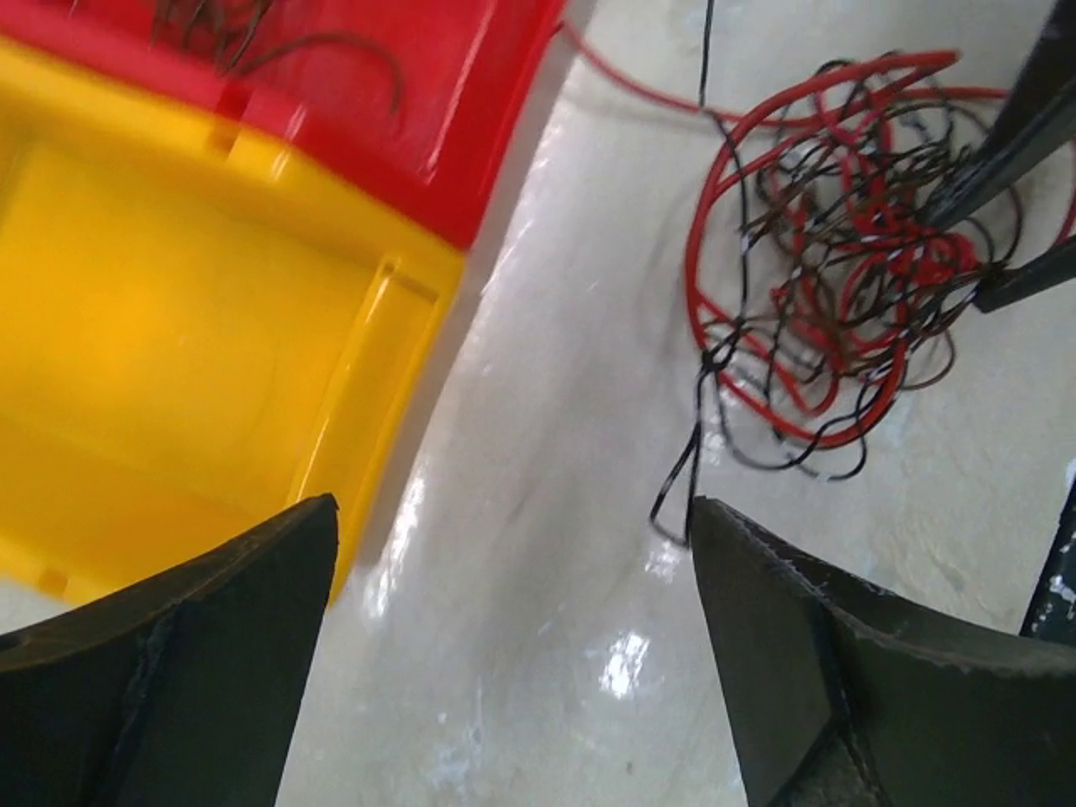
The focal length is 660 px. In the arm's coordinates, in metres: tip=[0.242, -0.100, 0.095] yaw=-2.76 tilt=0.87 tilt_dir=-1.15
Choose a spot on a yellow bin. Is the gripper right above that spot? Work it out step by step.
Yellow bin: pixel (222, 318)
Where the gripper would land: (532, 483)
Offset right in the picture ≈ -0.109 m
Offset up in the picture ≈ 0.058 m
Picture right, in the arm's axes = (cos(yaw), sin(yaw)) = (cos(-2.76), sin(-2.76)) = (-0.928, -0.372)
Picture up, in the arm's axes = (-sin(yaw), cos(yaw)) = (0.372, -0.928)
Move = offset right × picture right + offset up × picture up = -0.109 × (-0.928, -0.372) + 0.058 × (0.372, -0.928) = (0.123, -0.013) m
Goal = tip + move = (0.242, -0.100) + (0.123, -0.013) = (0.365, -0.113) m
Distance to move = √(0.123² + (-0.013)²) = 0.124 m
Lined up (within 0.02 m)? 0.124 ≥ 0.02, so no
